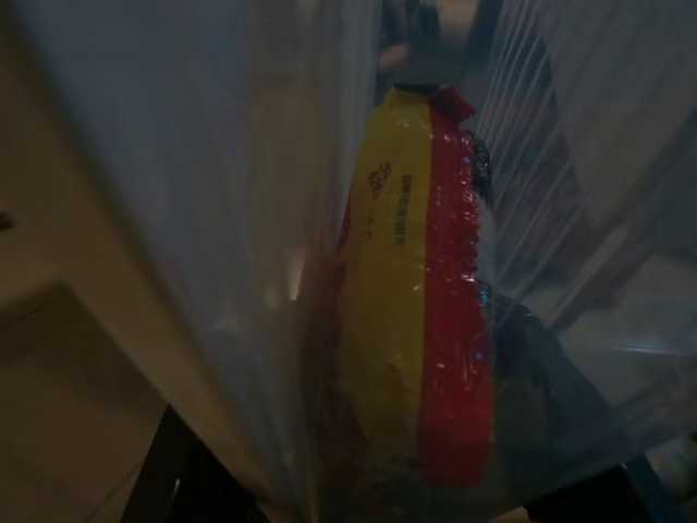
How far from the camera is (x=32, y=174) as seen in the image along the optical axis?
0.240 ft

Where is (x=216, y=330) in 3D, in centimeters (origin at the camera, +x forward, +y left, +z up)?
(9.5, 2.9, -1.5)

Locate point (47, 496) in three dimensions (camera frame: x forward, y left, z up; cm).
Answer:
(83.5, 58.7, -45.3)

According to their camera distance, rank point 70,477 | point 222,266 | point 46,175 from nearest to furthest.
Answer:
point 46,175, point 222,266, point 70,477

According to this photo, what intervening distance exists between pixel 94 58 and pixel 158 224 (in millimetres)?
36

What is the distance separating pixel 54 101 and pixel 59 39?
0.045 ft

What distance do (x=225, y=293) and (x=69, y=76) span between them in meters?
0.05

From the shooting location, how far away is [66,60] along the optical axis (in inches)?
3.25

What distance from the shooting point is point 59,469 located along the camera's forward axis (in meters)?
0.86

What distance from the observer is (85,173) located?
81 mm

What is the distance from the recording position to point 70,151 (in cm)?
7.9

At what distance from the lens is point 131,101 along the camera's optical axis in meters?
0.09

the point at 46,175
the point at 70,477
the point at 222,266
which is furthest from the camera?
the point at 70,477

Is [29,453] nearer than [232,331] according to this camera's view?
No

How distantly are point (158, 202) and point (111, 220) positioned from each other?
0.01 m

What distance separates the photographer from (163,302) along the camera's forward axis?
88 mm

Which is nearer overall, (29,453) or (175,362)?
(175,362)

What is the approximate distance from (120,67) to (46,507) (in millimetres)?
1040

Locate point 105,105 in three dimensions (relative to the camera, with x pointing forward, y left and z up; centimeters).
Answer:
(8.8, 5.0, 3.3)

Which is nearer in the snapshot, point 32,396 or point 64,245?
point 64,245

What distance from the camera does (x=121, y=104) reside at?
0.302ft

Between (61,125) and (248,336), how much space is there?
57 mm

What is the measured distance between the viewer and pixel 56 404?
2.927 feet
